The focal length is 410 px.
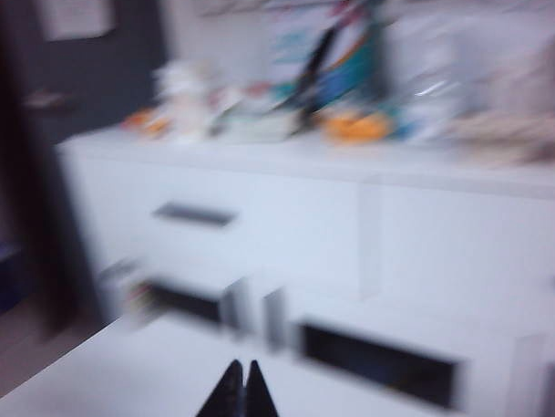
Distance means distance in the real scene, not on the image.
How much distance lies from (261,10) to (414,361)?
40.59 inches

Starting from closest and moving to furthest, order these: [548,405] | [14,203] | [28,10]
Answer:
1. [548,405]
2. [28,10]
3. [14,203]

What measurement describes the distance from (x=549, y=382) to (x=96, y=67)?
59.88 inches

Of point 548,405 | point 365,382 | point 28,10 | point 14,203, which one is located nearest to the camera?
point 548,405

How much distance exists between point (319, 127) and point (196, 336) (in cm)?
43.0

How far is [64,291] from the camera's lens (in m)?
1.977

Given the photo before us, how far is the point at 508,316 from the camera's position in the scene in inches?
20.36

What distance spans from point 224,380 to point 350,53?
0.962 meters

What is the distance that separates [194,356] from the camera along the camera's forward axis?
681mm

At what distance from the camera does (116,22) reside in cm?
139.5

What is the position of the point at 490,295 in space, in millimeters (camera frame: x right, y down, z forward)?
(266, 108, 518)

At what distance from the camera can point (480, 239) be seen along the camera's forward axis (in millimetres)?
499

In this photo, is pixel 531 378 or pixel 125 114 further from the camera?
pixel 125 114

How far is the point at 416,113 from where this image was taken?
573mm

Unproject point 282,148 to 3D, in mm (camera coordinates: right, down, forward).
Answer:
(7, -91, 624)

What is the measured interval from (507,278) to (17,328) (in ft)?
7.335

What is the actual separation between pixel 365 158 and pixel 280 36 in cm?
59.3

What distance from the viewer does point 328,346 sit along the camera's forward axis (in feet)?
2.250

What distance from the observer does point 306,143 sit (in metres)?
0.644

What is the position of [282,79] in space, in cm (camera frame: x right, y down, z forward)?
(1.2, -32.7, 105.0)

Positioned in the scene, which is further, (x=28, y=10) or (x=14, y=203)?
(x=14, y=203)

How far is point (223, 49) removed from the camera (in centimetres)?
131.4

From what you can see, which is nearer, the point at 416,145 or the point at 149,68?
the point at 416,145
